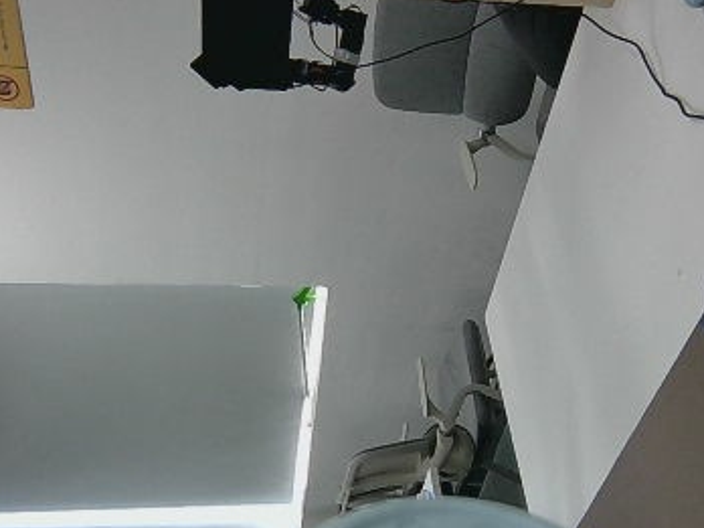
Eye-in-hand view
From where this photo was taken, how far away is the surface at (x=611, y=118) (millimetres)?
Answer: 1267 millimetres.
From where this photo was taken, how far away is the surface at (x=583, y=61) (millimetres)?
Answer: 1370 millimetres.
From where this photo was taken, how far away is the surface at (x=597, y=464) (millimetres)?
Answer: 1274 millimetres.
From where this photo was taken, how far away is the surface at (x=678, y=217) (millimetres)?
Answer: 1071 millimetres.
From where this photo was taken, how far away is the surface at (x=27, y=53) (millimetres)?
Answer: 2737 millimetres.
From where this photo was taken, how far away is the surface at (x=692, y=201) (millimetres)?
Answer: 1040 millimetres.
